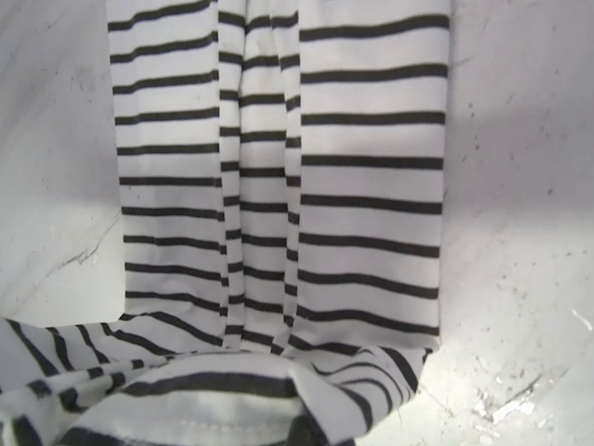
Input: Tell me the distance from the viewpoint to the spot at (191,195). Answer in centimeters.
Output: around 22.7 cm
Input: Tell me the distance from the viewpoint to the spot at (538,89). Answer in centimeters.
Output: around 14.0 cm
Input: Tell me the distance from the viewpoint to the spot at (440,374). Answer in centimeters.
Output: around 17.0 cm
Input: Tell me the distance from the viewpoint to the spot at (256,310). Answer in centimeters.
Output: around 21.7 cm
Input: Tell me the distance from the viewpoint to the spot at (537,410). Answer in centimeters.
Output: around 15.1 cm
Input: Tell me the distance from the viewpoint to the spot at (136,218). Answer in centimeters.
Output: around 25.1 cm
